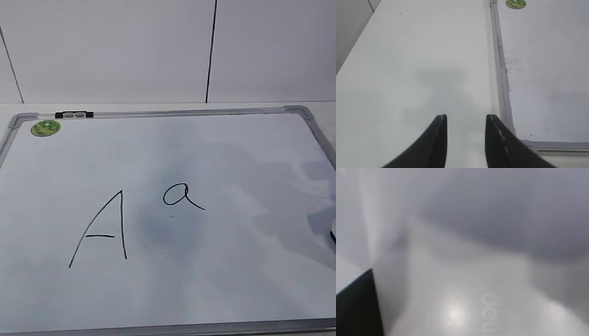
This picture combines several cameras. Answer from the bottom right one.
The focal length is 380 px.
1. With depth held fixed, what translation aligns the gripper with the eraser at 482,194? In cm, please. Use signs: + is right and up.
[-0.3, +3.6]
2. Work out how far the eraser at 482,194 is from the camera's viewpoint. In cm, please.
10.0
